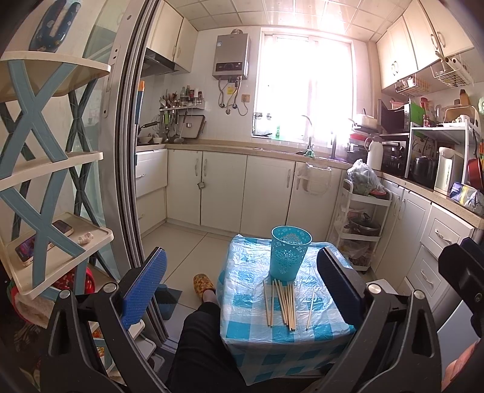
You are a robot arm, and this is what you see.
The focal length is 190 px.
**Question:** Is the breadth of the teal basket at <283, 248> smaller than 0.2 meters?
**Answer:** yes

